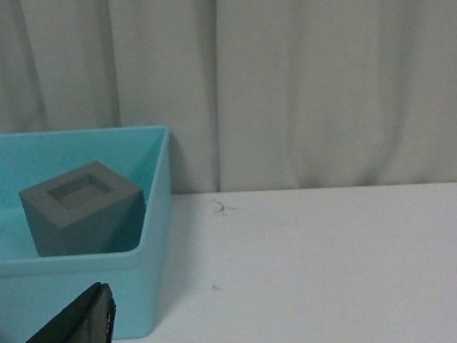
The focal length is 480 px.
Q: If the robot shifts sideways to the camera's left, does it go away from or toward the square-recess cube @ (x=86, y=210)?
[a] away from
[b] toward
A: b
Q: Would someone who claims the square-recess cube @ (x=86, y=210) lies right of the image centre be mistaken?
[a] no
[b] yes
A: b
